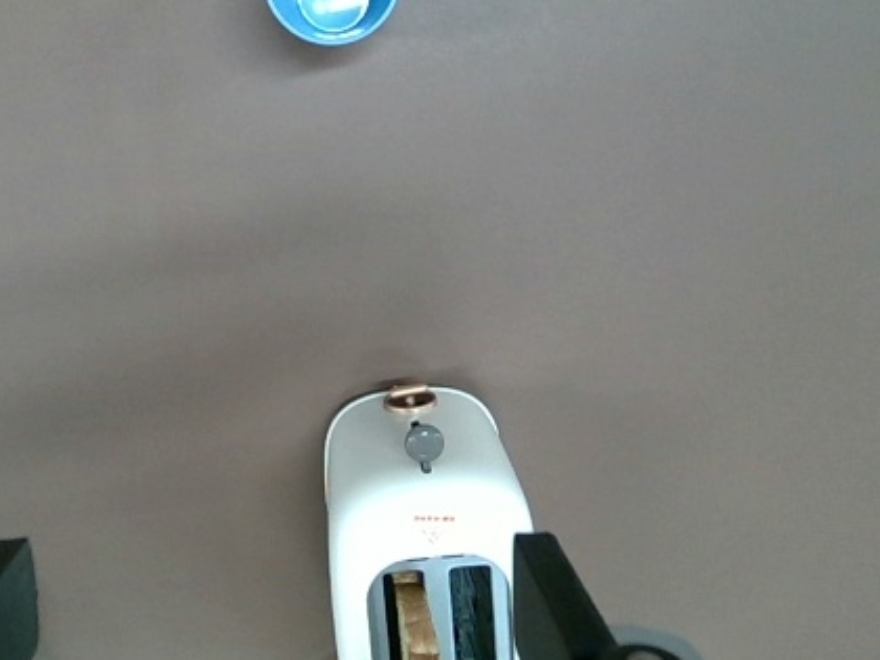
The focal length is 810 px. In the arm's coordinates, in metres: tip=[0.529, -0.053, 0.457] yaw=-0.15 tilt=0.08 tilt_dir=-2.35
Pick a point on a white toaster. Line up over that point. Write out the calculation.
White toaster: pixel (415, 556)
Going straight down, the gripper lands at: (335, 224)
Gap right in the image: about 0.049 m
Gap up in the image: about -0.174 m
Image right, in the arm's axes = (cos(yaw), sin(yaw)) = (cos(-0.15), sin(-0.15)) = (0.989, -0.149)
Image up, in the arm's axes = (-sin(yaw), cos(yaw)) = (0.149, 0.989)
Move = gap right * image right + gap up * image up = 0.049 * (0.989, -0.149) + (-0.174) * (0.149, 0.989) = (0.023, -0.179) m
Goal = tip + move = (0.529, -0.053) + (0.023, -0.179) = (0.552, -0.232) m
Distance to move = sqrt(0.023^2 + (-0.179)^2) = 0.180 m
Lined up to begin with (within 0.02 m)? 0.180 >= 0.02, so no
